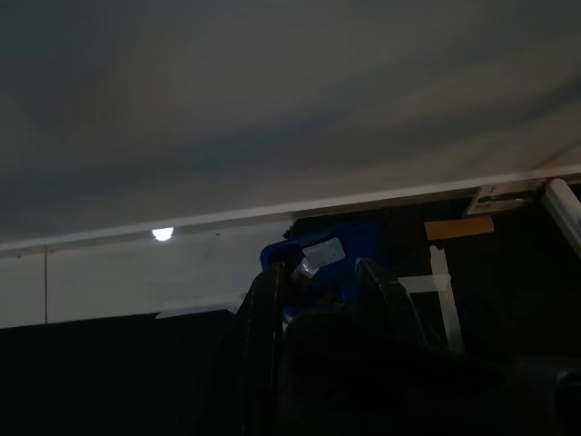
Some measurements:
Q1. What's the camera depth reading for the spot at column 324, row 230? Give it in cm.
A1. 61.4

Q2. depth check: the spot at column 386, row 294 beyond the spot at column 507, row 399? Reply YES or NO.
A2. YES

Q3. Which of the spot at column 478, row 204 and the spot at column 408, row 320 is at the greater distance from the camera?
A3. spot at column 478, row 204

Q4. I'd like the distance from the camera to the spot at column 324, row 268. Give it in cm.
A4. 61.6

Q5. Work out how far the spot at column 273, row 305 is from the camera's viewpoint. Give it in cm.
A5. 8.1

